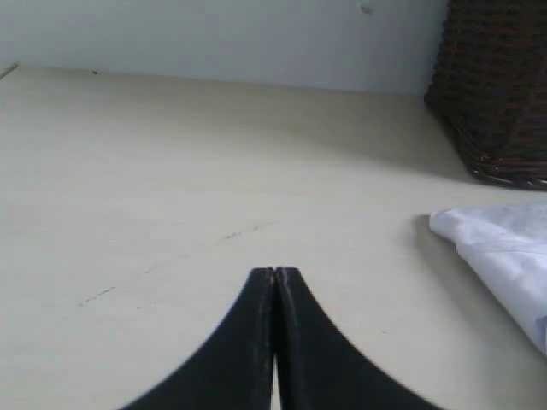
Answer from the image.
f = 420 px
[request] please estimate depth for point [228, 319]
I need it in millimetres.
[reply] 87
[request] Quick one: depth of point [299, 287] in millimetres?
[reply] 102
[request] Please report the distance between the lens and point [162, 236]. I need it in millimetres.
[reply] 367
[request] Please tell me the depth of point [116, 68] as seen from the camera. I need it in millimetres.
[reply] 643
[request] Compare the depth of point [386, 17] and point [114, 152]. Which is farther?
[reply] point [386, 17]
[request] Taking 100 mm as the threshold, is point [33, 313] beyond it from the camera? (Y/N)
[reply] Y
[request] what's the real distance point [228, 319] to point [114, 152]
I need it in millimetres.
[reply] 420
